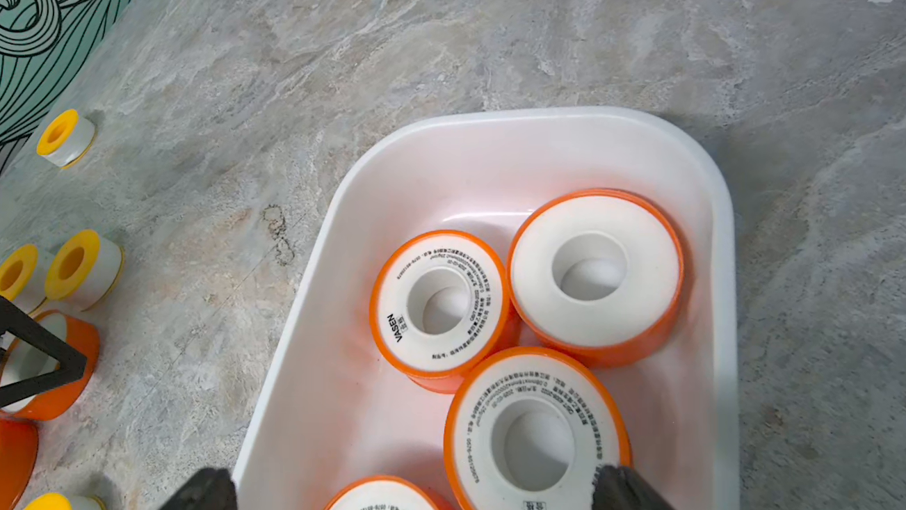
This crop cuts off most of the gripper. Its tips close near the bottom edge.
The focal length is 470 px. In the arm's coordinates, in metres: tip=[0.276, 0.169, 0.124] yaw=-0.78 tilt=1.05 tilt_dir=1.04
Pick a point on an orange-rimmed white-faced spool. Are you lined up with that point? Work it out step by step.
Orange-rimmed white-faced spool: at (535, 428)
Going straight down, the gripper lands at: (514, 508)
Error right in the image ≈ 0.009 m
Error up in the image ≈ 0.026 m
Image right, in the arm's axes = (cos(yaw), sin(yaw)) = (cos(-0.78), sin(-0.78)) = (0.711, -0.703)
Image up, in the arm's axes = (-sin(yaw), cos(yaw)) = (0.703, 0.711)
Move = error right * image right + error up * image up = 0.009 * (0.711, -0.703) + 0.026 * (0.703, 0.711) = (0.025, 0.012) m
New position = tip + move = (0.276, 0.169) + (0.025, 0.012) = (0.301, 0.181) m
Distance to move = sqrt(0.025^2 + 0.012^2) = 0.028 m
Lined up (within 0.02 m)? 0.028 >= 0.02, so no
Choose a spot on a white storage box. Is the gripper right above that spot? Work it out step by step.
White storage box: at (345, 423)
Going straight down, the gripper lands at: (514, 508)
Error right in the image ≈ -0.076 m
Error up in the image ≈ 0.033 m
Image right, in the arm's axes = (cos(yaw), sin(yaw)) = (cos(-0.78), sin(-0.78)) = (0.711, -0.703)
Image up, in the arm's axes = (-sin(yaw), cos(yaw)) = (0.703, 0.711)
Move = error right * image right + error up * image up = -0.076 * (0.711, -0.703) + 0.033 * (0.703, 0.711) = (-0.031, 0.077) m
New position = tip + move = (0.276, 0.169) + (-0.031, 0.077) = (0.245, 0.246) m
Distance to move = sqrt((-0.031)^2 + 0.077^2) = 0.083 m
Lined up (within 0.02 m)? 0.083 >= 0.02, so no
